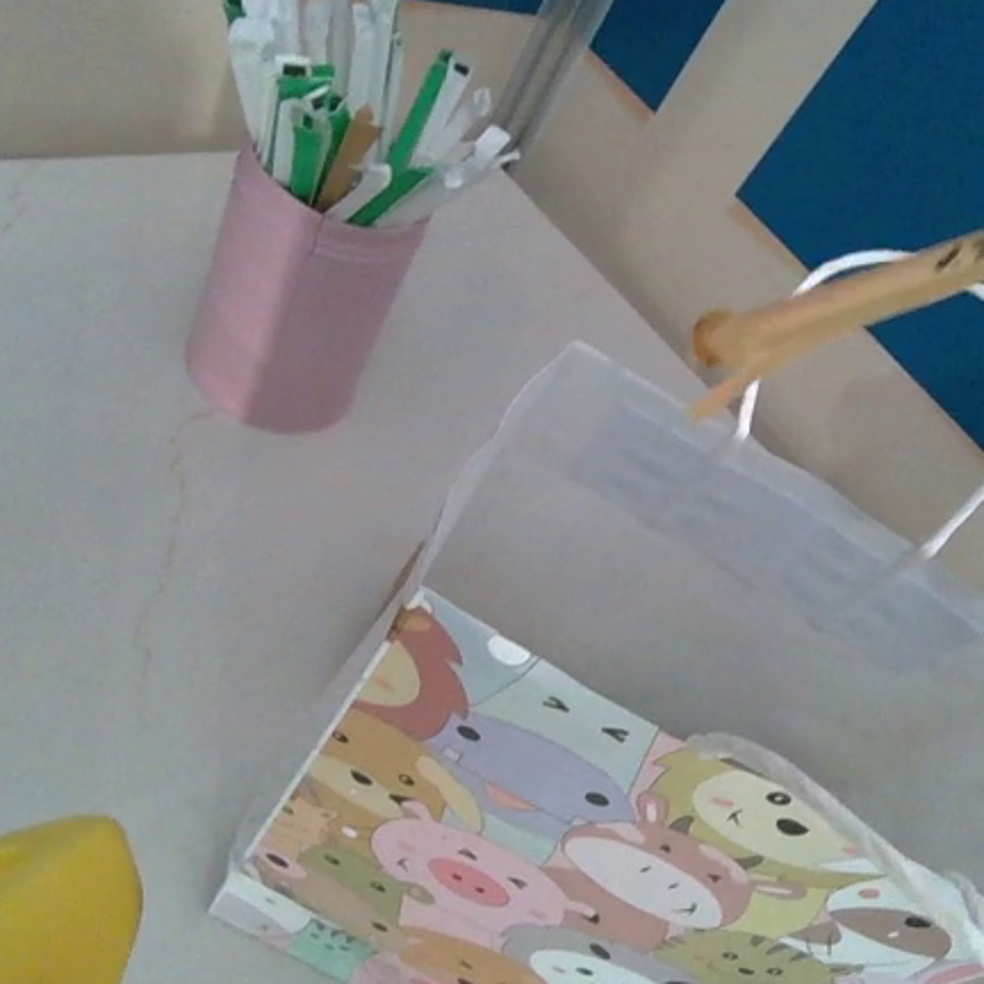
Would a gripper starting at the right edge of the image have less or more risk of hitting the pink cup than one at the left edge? less
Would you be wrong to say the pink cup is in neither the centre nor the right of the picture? no
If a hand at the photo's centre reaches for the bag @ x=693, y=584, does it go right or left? right
